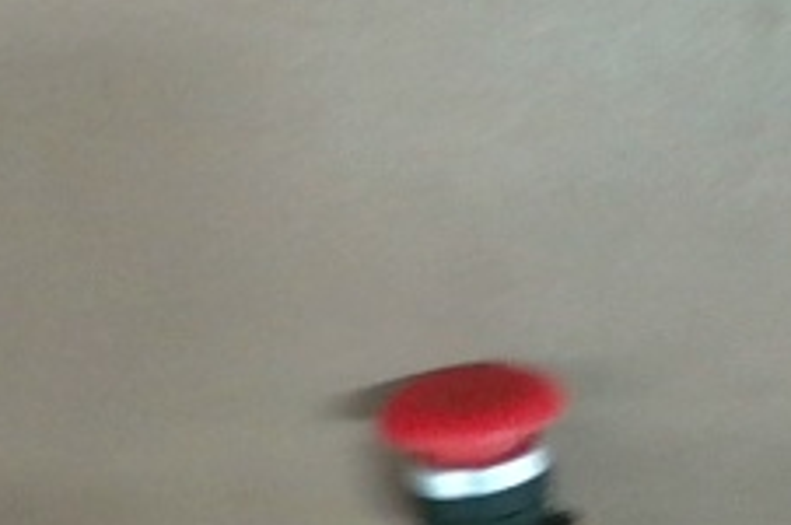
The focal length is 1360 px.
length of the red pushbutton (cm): 4
